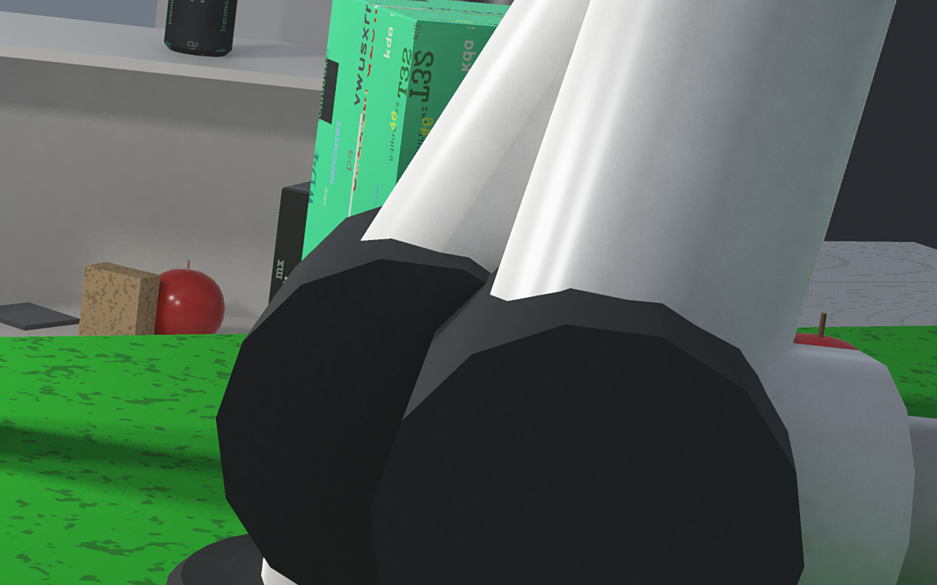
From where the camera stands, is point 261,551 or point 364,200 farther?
point 364,200

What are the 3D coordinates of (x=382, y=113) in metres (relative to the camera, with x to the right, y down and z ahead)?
(-0.027, -0.056, 0.853)

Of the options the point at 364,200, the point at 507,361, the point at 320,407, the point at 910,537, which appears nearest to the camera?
the point at 507,361

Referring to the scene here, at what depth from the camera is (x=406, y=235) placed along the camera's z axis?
747 mm

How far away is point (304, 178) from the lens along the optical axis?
2.753 meters

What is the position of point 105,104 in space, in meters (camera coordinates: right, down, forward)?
(-0.362, -0.187, 2.705)

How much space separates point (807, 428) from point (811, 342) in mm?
463

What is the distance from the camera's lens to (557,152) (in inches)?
26.97

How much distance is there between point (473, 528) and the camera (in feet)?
2.059

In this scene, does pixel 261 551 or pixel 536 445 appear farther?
pixel 261 551

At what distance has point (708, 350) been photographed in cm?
63.4

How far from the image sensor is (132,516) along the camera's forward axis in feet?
3.129

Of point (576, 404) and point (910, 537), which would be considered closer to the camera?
point (576, 404)

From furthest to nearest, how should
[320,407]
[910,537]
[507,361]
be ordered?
[320,407], [910,537], [507,361]

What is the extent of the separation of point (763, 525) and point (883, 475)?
52mm

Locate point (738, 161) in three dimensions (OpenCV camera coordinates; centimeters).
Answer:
(6.6, -3.2, 66.8)

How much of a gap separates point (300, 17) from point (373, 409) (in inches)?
86.31

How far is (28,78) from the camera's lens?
268.7 cm

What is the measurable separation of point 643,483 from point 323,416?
0.132 meters

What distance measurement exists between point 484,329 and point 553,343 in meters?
0.031

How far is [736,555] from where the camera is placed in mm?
625

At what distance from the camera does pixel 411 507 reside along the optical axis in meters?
0.628

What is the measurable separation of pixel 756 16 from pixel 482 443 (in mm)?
137
